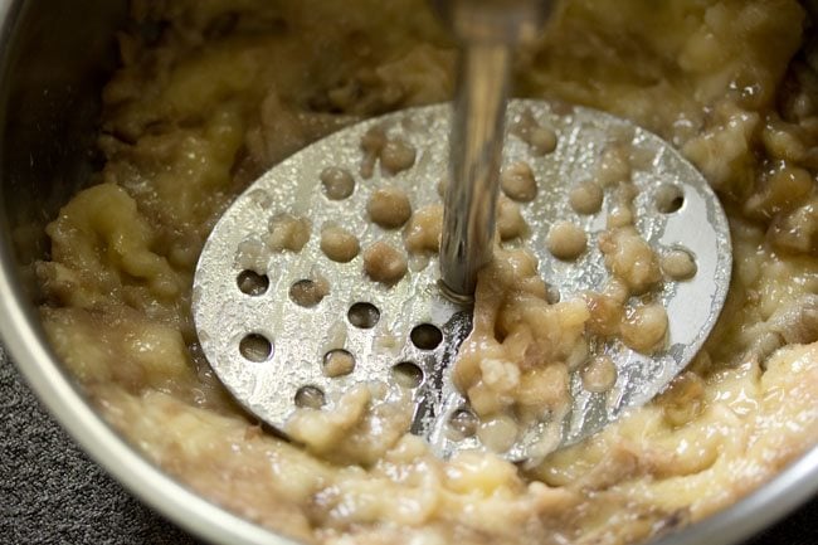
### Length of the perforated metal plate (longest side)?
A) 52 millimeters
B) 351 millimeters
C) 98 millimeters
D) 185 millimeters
C

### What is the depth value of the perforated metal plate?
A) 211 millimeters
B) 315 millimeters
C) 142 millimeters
B

